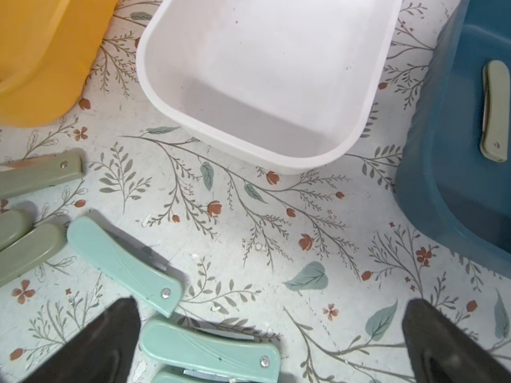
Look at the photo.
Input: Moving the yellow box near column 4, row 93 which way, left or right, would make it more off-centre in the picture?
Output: left
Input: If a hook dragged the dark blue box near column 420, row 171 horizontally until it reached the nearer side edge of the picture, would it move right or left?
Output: right
